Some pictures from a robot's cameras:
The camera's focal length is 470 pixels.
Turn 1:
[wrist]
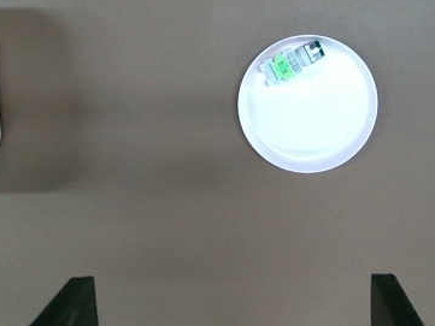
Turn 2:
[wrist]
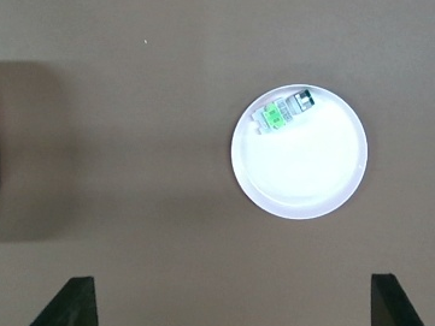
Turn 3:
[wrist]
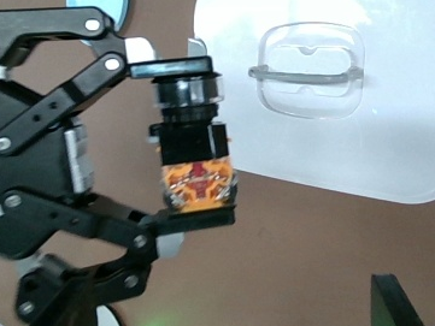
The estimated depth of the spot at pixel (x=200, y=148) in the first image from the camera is 65.6 centimetres.
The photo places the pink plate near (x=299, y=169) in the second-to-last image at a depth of 64.4 centimetres.
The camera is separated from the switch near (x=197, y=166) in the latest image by 22.6 centimetres.
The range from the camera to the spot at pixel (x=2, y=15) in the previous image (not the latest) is 66.4 centimetres.
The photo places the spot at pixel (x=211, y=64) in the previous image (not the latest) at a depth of 64.0 centimetres.
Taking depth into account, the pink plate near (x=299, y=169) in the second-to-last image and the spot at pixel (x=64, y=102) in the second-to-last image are 34.2 centimetres apart.
